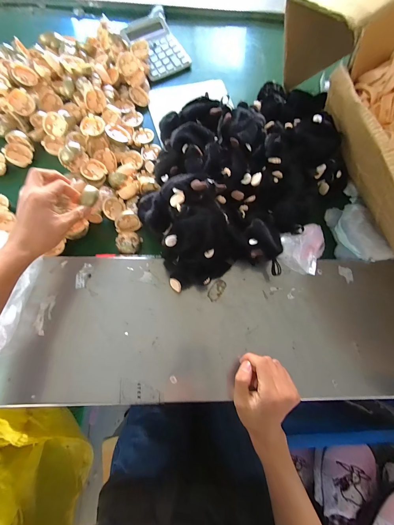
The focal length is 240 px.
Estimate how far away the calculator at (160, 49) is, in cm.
66.2
